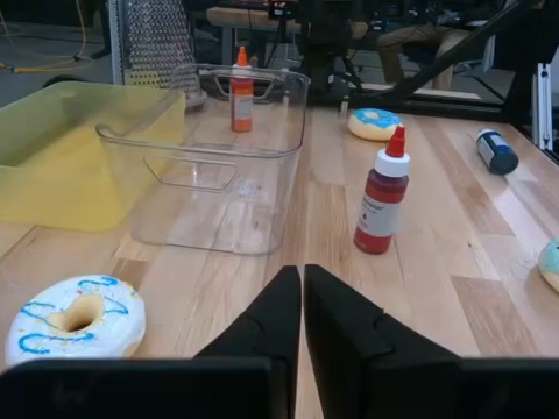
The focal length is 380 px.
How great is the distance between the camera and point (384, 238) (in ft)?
1.166

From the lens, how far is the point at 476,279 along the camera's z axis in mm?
348

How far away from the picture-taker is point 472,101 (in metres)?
0.745

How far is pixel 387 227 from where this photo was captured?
0.349m

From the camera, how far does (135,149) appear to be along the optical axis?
0.302m

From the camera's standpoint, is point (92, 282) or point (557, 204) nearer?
point (92, 282)

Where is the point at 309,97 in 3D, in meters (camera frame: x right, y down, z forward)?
(0.056, -0.214, 0.722)

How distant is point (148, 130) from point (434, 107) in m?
0.537

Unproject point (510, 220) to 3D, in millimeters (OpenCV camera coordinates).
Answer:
(263, 13, 434)

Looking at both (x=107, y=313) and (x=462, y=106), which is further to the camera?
(x=462, y=106)

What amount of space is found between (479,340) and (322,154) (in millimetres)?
324

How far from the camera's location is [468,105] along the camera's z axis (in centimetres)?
73.8

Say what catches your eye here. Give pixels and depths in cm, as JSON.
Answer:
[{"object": "white doughnut", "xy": [76, 317], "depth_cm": 25.4}]

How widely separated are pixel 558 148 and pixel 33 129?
0.878 meters

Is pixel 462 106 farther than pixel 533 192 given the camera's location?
Yes

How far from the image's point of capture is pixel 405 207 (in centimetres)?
44.2

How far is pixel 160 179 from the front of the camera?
0.320m

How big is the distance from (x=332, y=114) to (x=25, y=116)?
0.471 m
